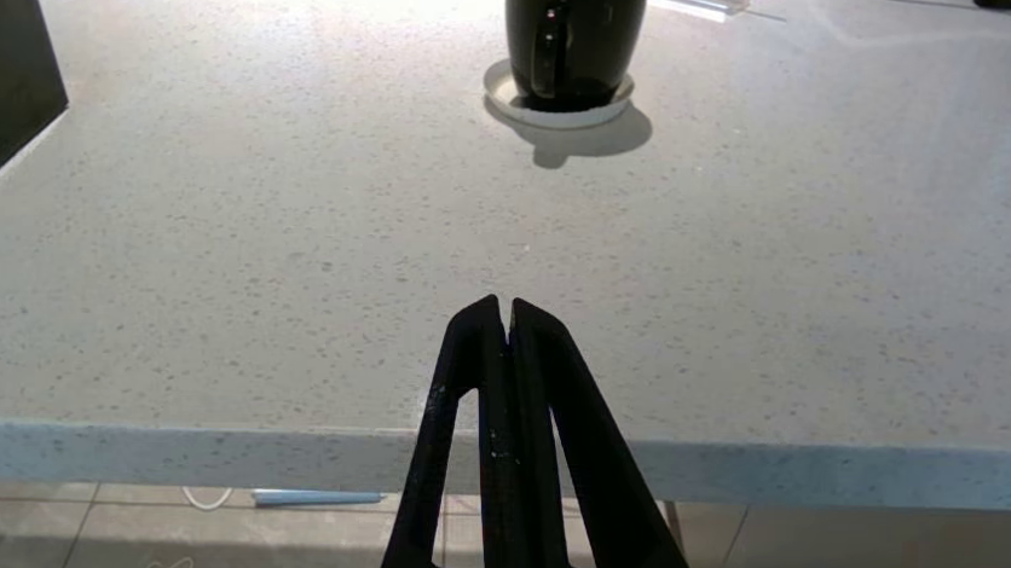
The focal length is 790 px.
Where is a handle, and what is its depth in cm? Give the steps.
Location: (552, 27)
Endpoints: (542, 97), (554, 4)
Apparent size = √((554 − 542)² + (97 − 4)²) = 94 px
True size ≈ 5.6 cm
Depth = focal length × true size ÷ apparent size = 790 × 5.6 ÷ 94 = 47.1 cm
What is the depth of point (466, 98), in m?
0.557
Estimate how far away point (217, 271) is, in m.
0.403
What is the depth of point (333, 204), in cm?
45.1
